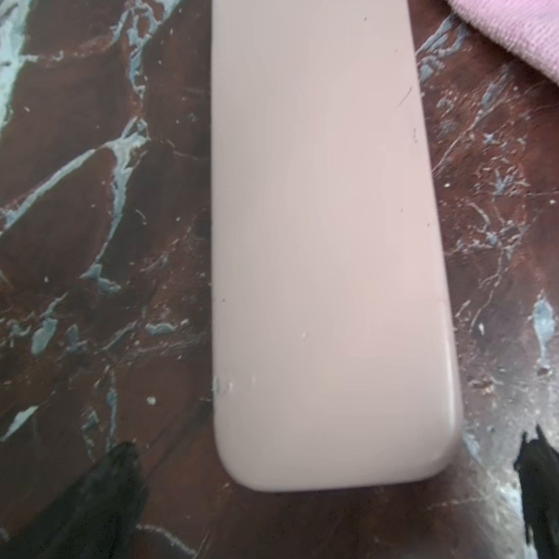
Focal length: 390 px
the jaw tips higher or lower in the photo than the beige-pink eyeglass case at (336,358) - lower
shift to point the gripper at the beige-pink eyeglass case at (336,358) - right 2 millimetres / up 12 millimetres
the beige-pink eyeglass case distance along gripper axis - 19 millimetres
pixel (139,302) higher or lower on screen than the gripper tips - higher
